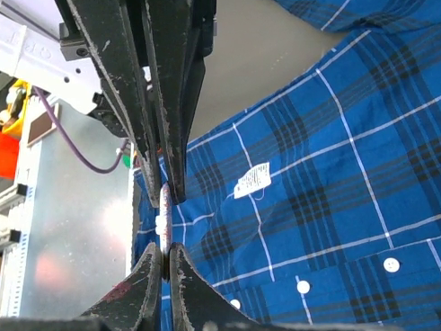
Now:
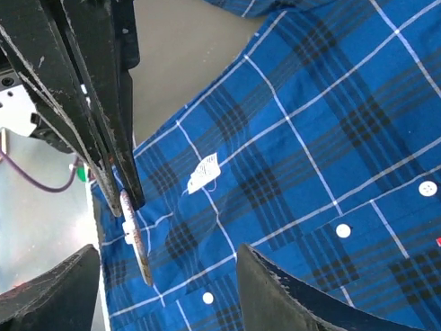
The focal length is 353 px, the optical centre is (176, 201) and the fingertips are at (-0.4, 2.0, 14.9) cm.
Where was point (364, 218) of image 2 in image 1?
[417, 256]
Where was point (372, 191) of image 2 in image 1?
[431, 230]
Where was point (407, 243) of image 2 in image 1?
out of view
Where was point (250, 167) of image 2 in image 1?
[302, 183]
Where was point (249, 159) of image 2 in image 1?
[303, 175]
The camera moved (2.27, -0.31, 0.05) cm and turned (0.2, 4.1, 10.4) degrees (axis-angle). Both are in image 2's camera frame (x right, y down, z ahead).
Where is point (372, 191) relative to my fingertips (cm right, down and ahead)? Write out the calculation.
Same point in image 1: (431, 230)
Lens distortion: small
Corrected for the turn = (431, 230) rotated by (-0.2, -4.1, -10.4) degrees = (396, 188)
Parallax in x = 396 - 372 = 24 px
Pixels from centre = 396 - 176 = 220 px
Depth = (focal length × move right - pixels from centre × move ahead) / parallax = (353 × 2.27 - 220 × 0.05) / 24 = (801.31 - 11) / 24 = 790.31 / 24 = 32.9 cm
Right of the camera = (x - centre x) × depth / focal length = (372 - 176) × 32.9 / 353 = 18.3 cm
Down from the camera = (y - centre y) × depth / focal length = (191 - 201) × 32.9 / 353 = -0.9 cm
Offset = (right, down, depth) - fingertips = (18.3, -0.9, 32.9) - (-0.4, 2.0, 14.9) = (18.7, -2.9, 18.0) cm
Between the fingers? no
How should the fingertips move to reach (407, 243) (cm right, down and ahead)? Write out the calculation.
Same point in image 1: out of view, so can't triangulate
Depth ≈ 30.3 cm
Right of the camera ≈ 20.0 cm
Down from the camera ≈ 3.6 cm
Offset = (right, down, depth) - fingertips = (20.0, 3.6, 30.3) - (-0.4, 2.0, 14.9) = (20.4, 1.6, 15.4) cm
Between the fingers? no
